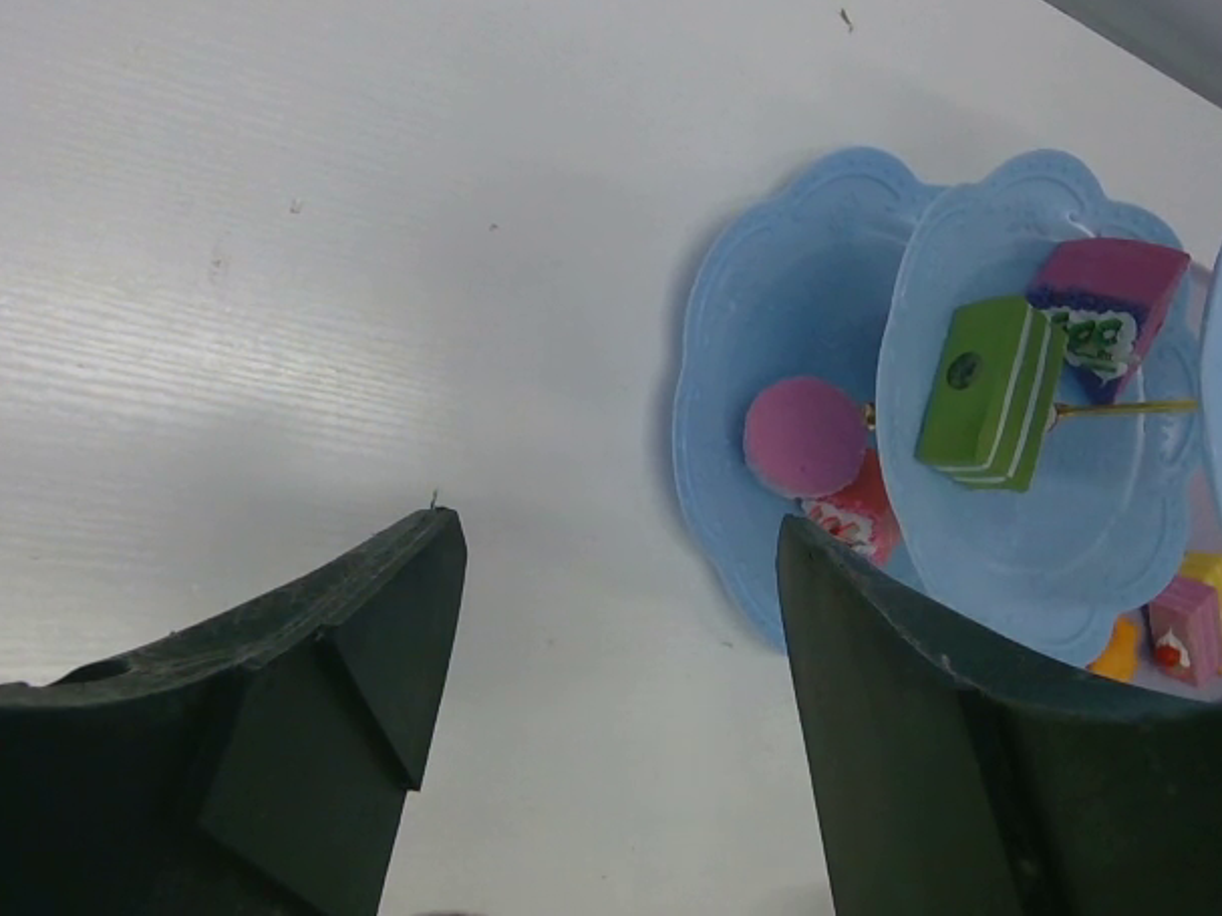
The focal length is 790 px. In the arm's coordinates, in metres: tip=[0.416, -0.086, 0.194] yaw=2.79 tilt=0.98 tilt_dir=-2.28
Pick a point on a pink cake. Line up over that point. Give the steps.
Pink cake: at (1106, 290)
Where the gripper would land: (423, 481)
Error right in the image ≈ 0.228 m
Error up in the image ≈ 0.075 m
Image right, in the arm's axes = (cos(yaw), sin(yaw)) = (cos(2.79), sin(2.79)) = (-0.939, 0.344)
Image up, in the arm's axes = (-sin(yaw), cos(yaw)) = (-0.344, -0.939)
Move = error right * image right + error up * image up = 0.228 * (-0.939, 0.344) + 0.075 * (-0.344, -0.939) = (-0.240, 0.008) m
New position = tip + move = (0.416, -0.086) + (-0.240, 0.008) = (0.176, -0.078) m
Length of the move = sqrt((-0.240)^2 + 0.008^2) = 0.240 m
Lined up already (within 0.02 m)? 0.240 >= 0.02, so no
